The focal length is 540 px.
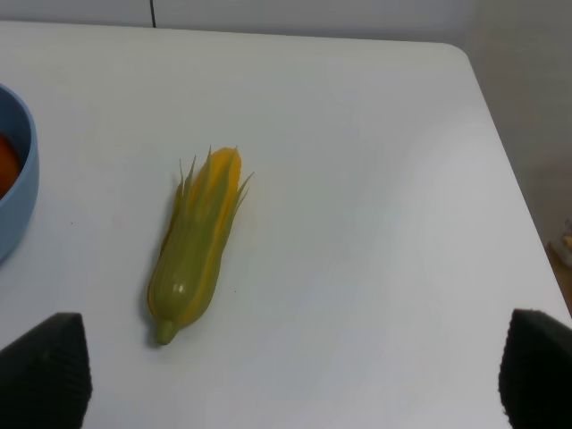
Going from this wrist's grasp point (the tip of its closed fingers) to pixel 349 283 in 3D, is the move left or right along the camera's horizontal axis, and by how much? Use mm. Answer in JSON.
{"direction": "right", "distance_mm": 50}

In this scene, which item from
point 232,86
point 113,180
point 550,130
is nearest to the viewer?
point 113,180

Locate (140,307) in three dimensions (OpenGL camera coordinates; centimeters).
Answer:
(-11.7, -7.4, -43.5)

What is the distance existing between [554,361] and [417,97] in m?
0.59

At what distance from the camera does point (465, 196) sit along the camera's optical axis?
1.804 ft

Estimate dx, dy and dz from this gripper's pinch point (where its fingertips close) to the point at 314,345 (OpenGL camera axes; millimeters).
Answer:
(18, -72, -307)

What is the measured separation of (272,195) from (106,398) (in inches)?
16.49

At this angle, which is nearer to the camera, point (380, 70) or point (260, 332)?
point (260, 332)

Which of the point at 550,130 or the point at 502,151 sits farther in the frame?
the point at 550,130

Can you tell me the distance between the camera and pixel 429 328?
447mm

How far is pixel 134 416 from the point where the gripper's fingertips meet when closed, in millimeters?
302

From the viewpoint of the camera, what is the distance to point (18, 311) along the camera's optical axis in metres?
0.42

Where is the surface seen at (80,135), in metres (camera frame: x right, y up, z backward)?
(-0.210, 0.081, -0.558)

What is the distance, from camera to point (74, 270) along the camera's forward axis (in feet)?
1.48

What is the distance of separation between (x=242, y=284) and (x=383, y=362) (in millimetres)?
130

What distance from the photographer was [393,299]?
461 mm

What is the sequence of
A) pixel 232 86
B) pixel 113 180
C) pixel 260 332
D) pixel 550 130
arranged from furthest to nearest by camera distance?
1. pixel 550 130
2. pixel 232 86
3. pixel 113 180
4. pixel 260 332

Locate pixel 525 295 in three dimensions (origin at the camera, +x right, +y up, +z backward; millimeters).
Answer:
(207, -70, -477)

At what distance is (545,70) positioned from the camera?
30.15 inches

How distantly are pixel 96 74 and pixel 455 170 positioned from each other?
41.3 cm

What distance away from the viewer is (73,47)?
0.65m

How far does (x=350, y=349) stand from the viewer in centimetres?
42.7

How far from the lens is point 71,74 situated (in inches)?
24.43

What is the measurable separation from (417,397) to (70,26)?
1.937 feet

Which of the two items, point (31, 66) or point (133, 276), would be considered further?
point (31, 66)

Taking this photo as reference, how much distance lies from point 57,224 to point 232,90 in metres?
0.25

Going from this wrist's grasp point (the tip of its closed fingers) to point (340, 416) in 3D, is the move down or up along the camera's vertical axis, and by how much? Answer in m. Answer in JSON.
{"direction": "down", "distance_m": 0.114}
